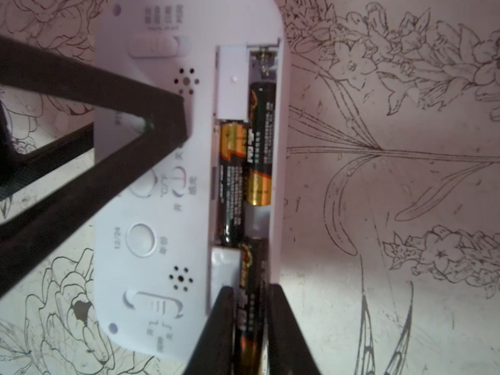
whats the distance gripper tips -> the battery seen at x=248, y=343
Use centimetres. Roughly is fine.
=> 1 centimetre
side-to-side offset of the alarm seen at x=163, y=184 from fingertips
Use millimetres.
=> left: 34 millimetres
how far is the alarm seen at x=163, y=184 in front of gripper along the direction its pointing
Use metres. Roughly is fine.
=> 0.02 metres
